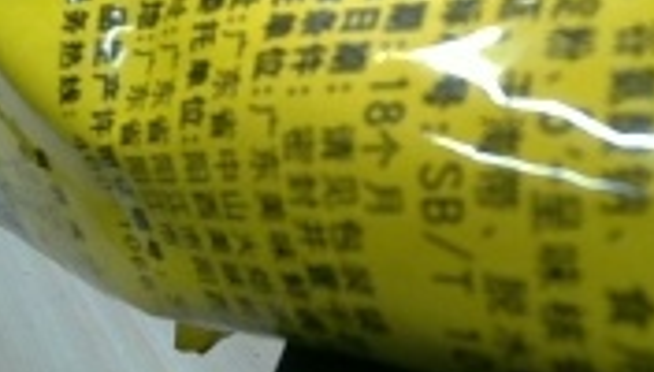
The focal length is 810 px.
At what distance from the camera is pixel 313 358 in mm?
75

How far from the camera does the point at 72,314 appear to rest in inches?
10.82

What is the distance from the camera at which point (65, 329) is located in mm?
269

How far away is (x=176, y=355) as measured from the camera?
256 millimetres

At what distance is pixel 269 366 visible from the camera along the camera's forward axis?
0.817 ft

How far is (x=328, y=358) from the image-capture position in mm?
75

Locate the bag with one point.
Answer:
[544,57]
